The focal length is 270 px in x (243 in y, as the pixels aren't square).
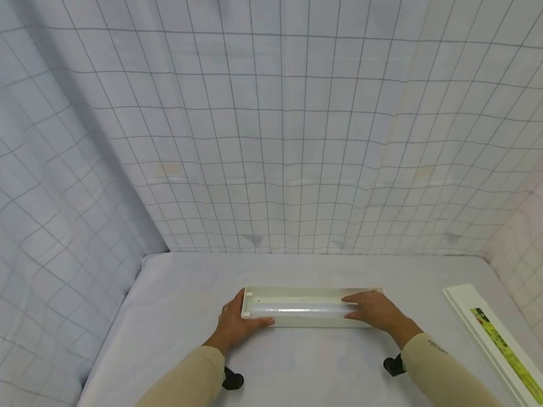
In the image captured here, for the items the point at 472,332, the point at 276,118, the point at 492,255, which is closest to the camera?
the point at 276,118

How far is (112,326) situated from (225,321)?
0.278 m

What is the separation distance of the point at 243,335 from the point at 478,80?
0.717 m

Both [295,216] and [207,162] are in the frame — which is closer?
[207,162]

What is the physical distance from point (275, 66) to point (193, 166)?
0.939 ft

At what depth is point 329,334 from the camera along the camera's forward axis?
0.610 m

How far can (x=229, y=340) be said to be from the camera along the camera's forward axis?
56.6cm

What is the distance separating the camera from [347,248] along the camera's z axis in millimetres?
787

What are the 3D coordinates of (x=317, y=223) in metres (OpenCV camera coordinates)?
(0.125, 0.058, 0.719)

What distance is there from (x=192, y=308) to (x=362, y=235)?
505 mm

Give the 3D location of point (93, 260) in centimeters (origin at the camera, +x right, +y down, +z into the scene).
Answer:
(-37.0, 13.3, 61.5)

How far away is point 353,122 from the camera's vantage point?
518 mm

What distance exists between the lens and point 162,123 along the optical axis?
54.6 centimetres

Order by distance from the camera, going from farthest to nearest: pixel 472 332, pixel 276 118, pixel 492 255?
1. pixel 492 255
2. pixel 472 332
3. pixel 276 118

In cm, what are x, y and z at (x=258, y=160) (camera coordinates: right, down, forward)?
(-2.7, -10.3, 59.5)

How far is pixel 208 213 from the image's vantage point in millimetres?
719

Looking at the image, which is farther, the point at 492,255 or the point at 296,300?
the point at 492,255

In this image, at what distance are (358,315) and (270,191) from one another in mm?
374

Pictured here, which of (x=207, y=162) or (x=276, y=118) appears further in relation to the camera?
(x=207, y=162)

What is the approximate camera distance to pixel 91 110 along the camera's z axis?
1.763ft

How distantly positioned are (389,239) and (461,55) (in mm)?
519

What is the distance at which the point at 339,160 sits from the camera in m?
0.580

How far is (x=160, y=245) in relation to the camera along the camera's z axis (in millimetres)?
820
